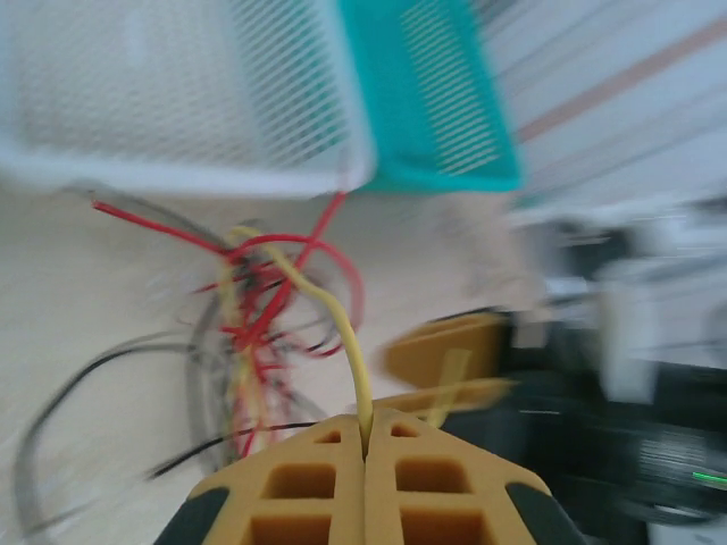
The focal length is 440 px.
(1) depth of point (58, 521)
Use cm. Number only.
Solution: 25.1
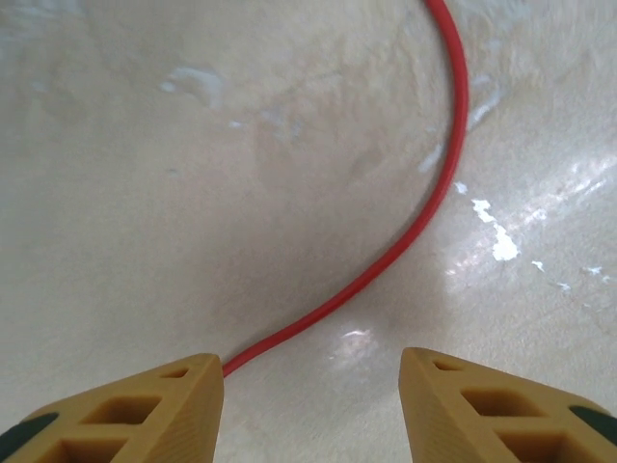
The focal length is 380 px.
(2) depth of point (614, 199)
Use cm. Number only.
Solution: 9.3
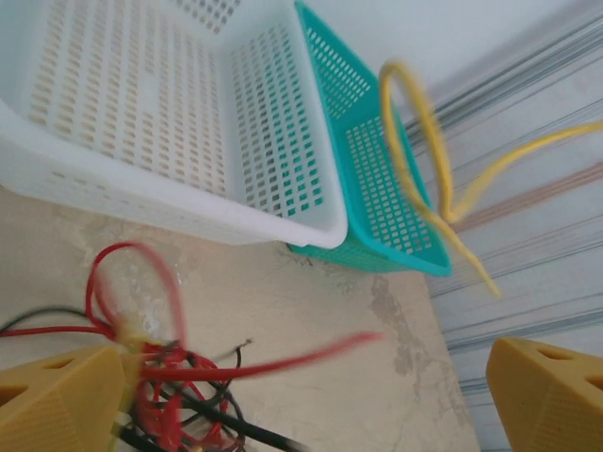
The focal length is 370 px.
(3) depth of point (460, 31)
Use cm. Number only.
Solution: 68.7
